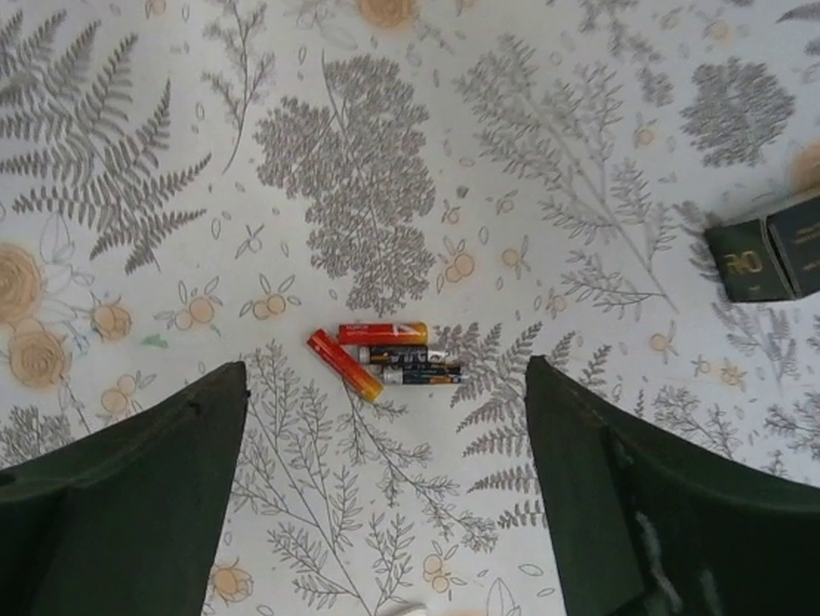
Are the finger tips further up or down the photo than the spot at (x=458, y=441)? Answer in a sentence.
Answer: In the photo, the finger tips appear further up.
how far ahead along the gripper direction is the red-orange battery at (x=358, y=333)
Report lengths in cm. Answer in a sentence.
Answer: The forward distance from the fingertips along the gripper's axis to the red-orange battery at (x=358, y=333) is 8.6 centimetres.
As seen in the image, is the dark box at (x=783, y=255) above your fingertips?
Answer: Yes.
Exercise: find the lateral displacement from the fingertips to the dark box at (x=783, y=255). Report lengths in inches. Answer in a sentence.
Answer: Centering the tool tip on the dark box at (x=783, y=255) calls for a sideways translation of 6.8 inches to the right.
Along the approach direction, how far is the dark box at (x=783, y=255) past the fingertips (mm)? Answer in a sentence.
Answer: To be level with the dark box at (x=783, y=255), the gripper must still advance 98 millimetres.
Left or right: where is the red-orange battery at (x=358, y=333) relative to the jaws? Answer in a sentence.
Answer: In this image, the red-orange battery at (x=358, y=333) sits on the gripper's left.
